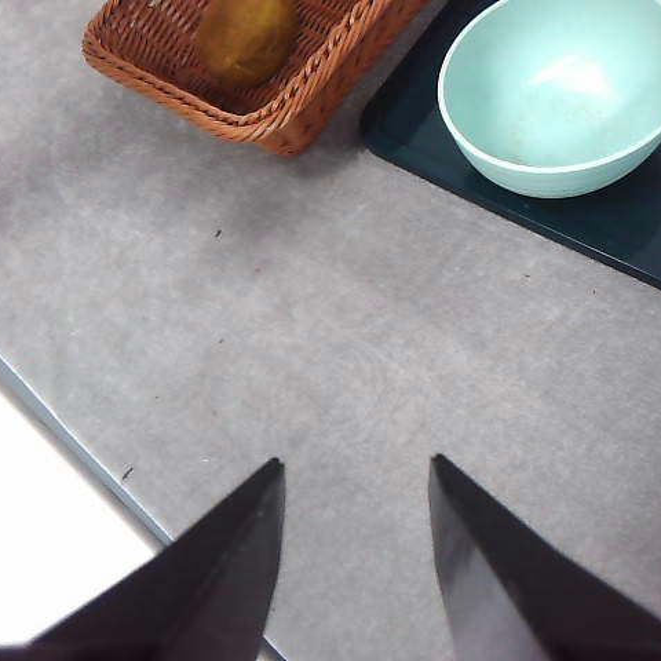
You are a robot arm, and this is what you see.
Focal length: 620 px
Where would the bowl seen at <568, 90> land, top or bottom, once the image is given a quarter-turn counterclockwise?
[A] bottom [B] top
B
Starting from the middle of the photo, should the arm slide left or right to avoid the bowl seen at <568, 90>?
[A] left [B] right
A
